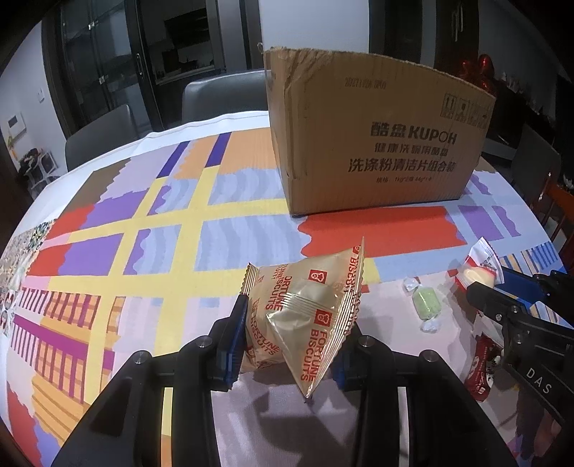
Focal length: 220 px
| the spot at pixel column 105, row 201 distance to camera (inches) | 11.1 |
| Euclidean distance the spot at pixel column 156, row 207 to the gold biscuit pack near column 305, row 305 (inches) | 9.9 |
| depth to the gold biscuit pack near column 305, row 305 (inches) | 3.2 |
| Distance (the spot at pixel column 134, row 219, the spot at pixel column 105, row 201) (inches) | 4.9 |
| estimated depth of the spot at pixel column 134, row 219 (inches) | 9.4 |
